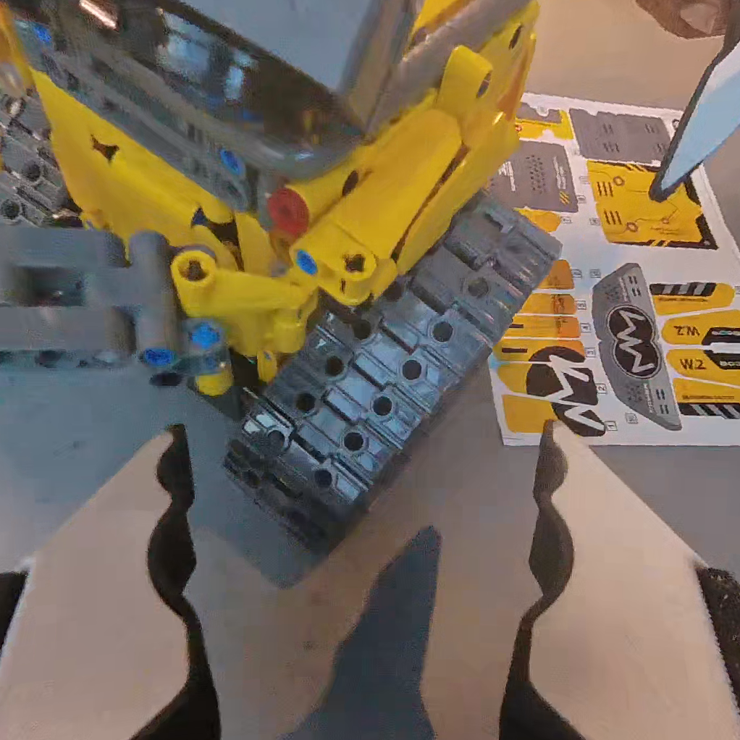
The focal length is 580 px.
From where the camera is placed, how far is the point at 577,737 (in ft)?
0.19

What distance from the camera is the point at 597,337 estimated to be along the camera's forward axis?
24.8cm

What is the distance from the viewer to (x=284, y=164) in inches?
4.26

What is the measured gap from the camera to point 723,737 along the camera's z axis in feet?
0.19

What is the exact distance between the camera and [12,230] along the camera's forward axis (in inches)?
4.11

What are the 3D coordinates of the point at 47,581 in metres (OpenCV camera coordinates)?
(-0.048, 0.032, 0.082)

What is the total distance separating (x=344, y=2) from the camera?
77mm

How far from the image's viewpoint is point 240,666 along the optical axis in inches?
6.27

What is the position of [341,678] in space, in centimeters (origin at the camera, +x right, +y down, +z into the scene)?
(-0.9, 9.4, 16.1)

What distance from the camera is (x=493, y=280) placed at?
148 millimetres

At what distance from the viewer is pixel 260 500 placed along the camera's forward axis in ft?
0.52

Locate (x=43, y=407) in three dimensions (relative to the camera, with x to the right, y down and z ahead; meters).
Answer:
(-0.109, 0.015, 0.196)
